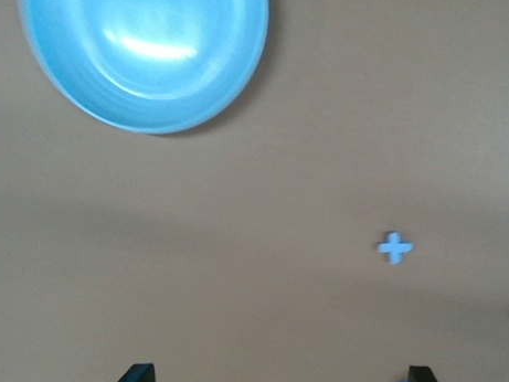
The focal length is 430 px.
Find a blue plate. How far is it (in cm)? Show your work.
Pixel: (151, 41)
Edge pixels: (31, 45), (263, 45)
Size in pixels = 263 - 31 = 232 px
True size ≈ 19.0 cm
Depth = focal length * true size / size in pixels = 430 * 19.0 / 232 = 35.2 cm
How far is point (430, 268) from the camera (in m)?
0.409
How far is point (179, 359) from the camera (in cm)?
43.3
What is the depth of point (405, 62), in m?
0.371
